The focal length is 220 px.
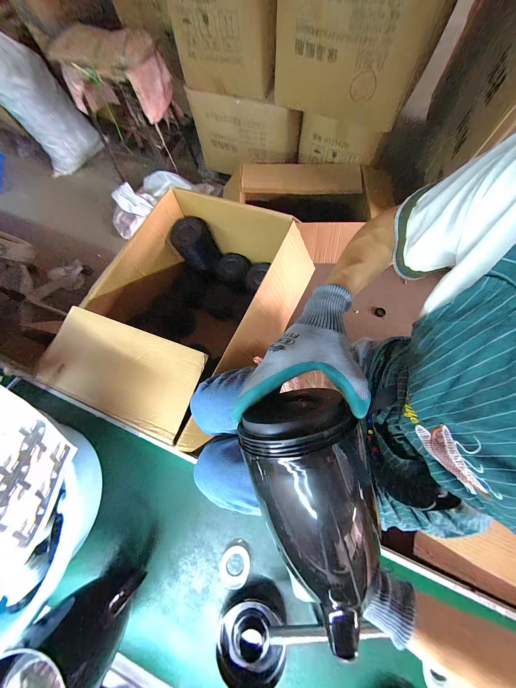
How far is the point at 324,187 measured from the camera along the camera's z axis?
1251 mm

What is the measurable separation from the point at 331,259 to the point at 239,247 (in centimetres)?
71.9

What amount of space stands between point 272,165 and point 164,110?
0.855 meters

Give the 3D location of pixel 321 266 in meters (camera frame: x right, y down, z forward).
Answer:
(0.383, -0.463, 1.321)

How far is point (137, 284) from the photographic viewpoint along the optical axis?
727 millimetres

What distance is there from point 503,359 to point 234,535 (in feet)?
1.691

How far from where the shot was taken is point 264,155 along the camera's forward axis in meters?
1.403

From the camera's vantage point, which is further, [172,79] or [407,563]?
[172,79]

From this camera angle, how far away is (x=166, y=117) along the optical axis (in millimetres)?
1466

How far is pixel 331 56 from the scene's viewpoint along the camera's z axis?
866mm

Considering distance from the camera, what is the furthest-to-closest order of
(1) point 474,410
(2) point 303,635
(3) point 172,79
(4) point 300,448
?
1. (3) point 172,79
2. (2) point 303,635
3. (1) point 474,410
4. (4) point 300,448

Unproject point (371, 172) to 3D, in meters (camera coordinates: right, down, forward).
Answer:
(0.606, -0.914, 1.173)

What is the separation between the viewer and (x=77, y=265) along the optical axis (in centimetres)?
154.0

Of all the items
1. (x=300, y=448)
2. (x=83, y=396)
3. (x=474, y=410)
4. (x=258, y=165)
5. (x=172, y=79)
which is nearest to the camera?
(x=300, y=448)

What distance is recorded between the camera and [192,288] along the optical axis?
0.838 metres

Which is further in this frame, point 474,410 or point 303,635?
point 303,635

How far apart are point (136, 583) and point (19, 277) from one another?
68.31 inches

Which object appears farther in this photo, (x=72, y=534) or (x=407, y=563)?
(x=407, y=563)

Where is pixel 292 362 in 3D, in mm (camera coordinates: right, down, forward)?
(37, 20, 233)

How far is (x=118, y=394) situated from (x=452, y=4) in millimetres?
1606

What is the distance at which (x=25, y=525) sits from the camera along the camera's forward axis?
38.0 cm

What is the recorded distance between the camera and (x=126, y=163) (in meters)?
1.669

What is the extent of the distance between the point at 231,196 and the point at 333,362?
5.844 ft
